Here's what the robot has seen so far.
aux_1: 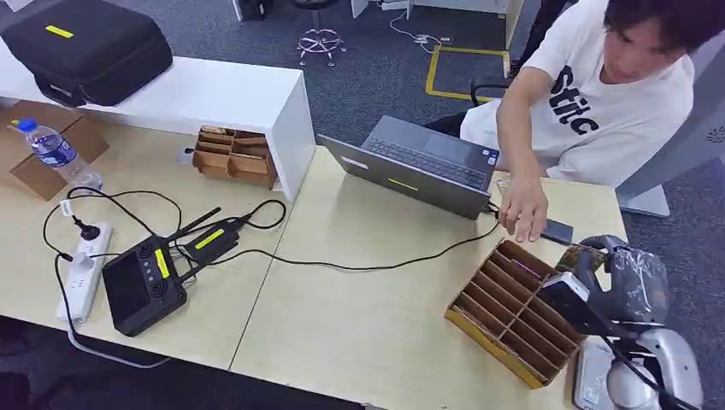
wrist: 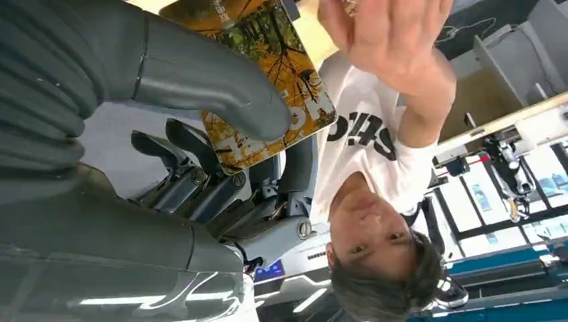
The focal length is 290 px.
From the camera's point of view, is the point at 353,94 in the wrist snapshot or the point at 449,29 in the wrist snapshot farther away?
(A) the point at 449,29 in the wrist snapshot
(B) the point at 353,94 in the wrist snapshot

(A)

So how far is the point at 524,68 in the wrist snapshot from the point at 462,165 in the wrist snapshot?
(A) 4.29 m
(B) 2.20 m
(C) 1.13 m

(B)

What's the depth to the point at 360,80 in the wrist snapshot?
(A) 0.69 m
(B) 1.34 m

(A)

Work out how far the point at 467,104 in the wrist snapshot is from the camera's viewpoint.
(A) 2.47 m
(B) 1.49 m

(A)

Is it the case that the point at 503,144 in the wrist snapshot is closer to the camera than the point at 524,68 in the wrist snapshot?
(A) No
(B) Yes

(A)

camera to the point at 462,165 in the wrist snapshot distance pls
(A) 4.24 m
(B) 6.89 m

(A)

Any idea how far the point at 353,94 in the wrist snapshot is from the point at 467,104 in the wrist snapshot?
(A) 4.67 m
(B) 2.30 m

(B)

